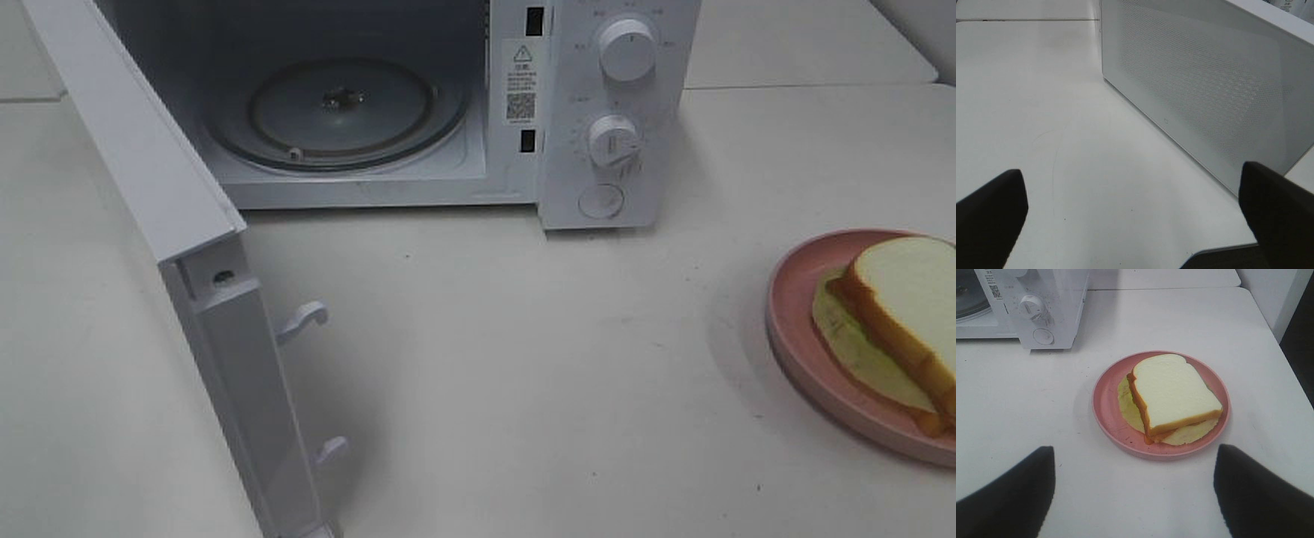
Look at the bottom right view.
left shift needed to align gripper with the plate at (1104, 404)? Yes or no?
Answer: yes
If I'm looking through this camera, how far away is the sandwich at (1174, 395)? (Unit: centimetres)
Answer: 40.2
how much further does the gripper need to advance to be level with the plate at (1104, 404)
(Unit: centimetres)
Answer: 31.4
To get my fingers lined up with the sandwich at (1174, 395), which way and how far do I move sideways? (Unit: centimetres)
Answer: right: 6.3
